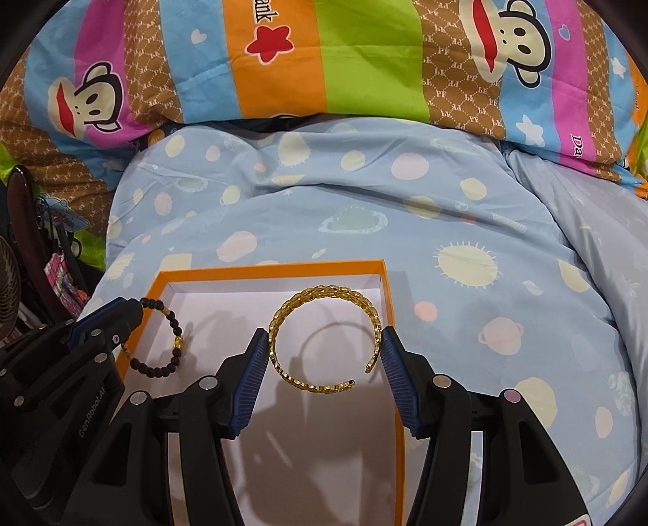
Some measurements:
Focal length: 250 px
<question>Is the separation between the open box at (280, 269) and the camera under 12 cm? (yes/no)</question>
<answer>no</answer>
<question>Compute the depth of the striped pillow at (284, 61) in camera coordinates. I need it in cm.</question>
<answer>approx. 25.6 cm</answer>
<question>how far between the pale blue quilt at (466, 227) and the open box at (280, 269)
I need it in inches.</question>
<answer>approx. 7.7 in</answer>
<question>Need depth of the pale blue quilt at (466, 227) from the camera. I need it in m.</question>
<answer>approx. 0.234 m</answer>
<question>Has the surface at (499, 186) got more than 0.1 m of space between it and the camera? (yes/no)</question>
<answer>yes</answer>
